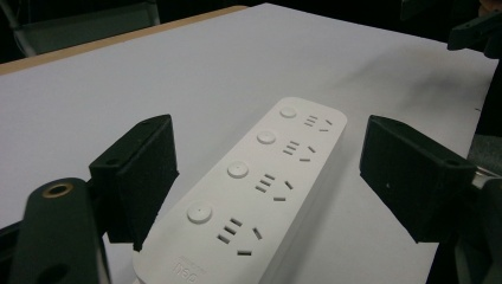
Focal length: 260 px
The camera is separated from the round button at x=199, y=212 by 158 millimetres.
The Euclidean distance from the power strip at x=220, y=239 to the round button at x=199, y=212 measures 22 millimetres.
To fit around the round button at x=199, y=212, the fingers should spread 15 millimetres.
